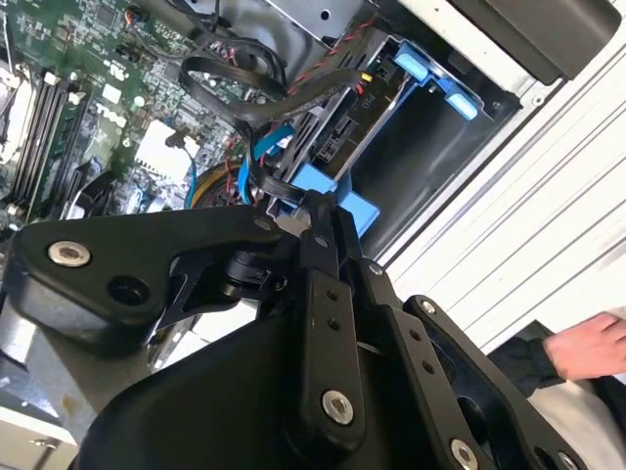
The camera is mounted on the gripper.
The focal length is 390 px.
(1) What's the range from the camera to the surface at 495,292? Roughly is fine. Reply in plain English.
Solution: In this image, the depth of the surface at 495,292 is roughly 44 cm.
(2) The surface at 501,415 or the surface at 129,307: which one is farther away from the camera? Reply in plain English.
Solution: Between the surface at 129,307 and the surface at 501,415, the one that lies farther from the camera is the surface at 501,415.
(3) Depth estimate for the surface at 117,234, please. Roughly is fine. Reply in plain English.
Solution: The range from the camera to the surface at 117,234 is 8 cm.
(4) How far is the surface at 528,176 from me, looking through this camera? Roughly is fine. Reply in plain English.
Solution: By my estimate, the surface at 528,176 is 36 cm from the camera.
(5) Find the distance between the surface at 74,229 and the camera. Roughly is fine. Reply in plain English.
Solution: The surface at 74,229 has a depth from the camera of 8 cm.
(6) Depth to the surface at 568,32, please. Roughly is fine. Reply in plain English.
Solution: The camera is separated from the surface at 568,32 by 16 cm.
